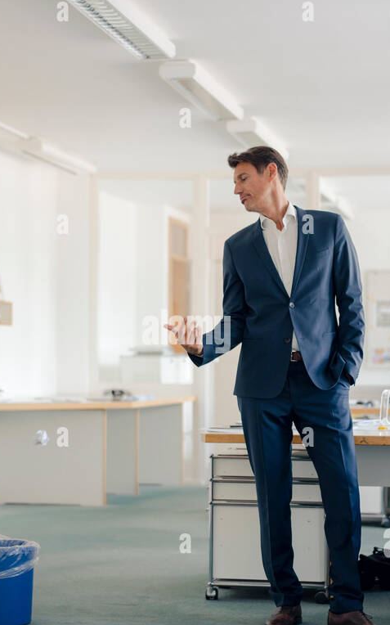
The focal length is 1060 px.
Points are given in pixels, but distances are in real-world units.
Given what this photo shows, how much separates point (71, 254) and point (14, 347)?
125 centimetres

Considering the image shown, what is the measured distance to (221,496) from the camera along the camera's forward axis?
14.4 feet

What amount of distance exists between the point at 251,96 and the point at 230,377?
11.9 ft

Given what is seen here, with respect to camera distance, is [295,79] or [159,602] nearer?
[159,602]

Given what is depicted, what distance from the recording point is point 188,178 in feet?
33.2

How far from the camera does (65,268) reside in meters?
10.1

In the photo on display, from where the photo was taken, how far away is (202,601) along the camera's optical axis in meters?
4.44

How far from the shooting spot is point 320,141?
875 centimetres

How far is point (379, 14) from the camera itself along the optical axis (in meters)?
5.64

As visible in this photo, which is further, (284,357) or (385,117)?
(385,117)

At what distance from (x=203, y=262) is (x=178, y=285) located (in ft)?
5.60

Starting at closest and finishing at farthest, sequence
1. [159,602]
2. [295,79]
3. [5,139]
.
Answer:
[159,602] < [295,79] < [5,139]

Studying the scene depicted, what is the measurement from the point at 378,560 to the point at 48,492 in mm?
3669

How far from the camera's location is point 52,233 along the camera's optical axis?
10115 millimetres

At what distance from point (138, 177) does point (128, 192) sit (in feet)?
2.40

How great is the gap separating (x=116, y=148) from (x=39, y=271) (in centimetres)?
146

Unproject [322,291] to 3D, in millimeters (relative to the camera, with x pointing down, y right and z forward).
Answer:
(-73, 450, 3742)

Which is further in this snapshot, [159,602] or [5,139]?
[5,139]

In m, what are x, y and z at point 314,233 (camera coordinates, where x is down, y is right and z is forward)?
(-0.28, 0.42, 3.78)

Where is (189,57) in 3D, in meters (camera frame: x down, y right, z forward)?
(-1.54, -0.04, 6.52)

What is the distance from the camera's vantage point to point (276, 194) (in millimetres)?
3836

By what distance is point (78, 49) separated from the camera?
6.28m

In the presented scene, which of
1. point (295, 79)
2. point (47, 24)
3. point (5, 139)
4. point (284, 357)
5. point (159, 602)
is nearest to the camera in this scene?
point (284, 357)
